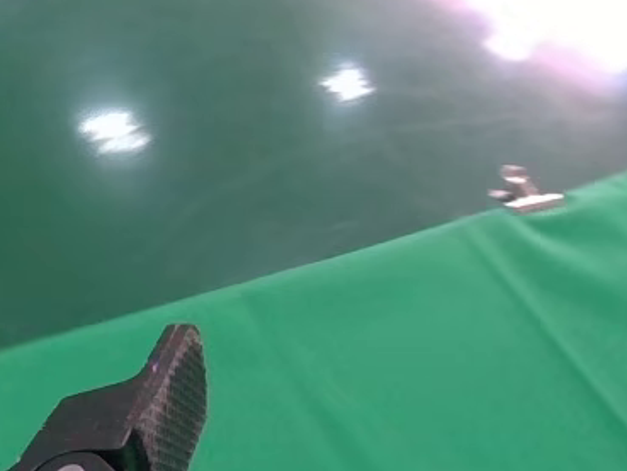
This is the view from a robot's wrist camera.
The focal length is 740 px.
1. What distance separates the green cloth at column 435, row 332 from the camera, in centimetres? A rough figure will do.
Around 64 centimetres.
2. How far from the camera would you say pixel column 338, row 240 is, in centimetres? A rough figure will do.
It's 70 centimetres away.
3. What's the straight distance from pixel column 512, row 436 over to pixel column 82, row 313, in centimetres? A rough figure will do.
It comes to 36 centimetres.
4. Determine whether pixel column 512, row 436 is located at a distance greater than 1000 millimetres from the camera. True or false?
false
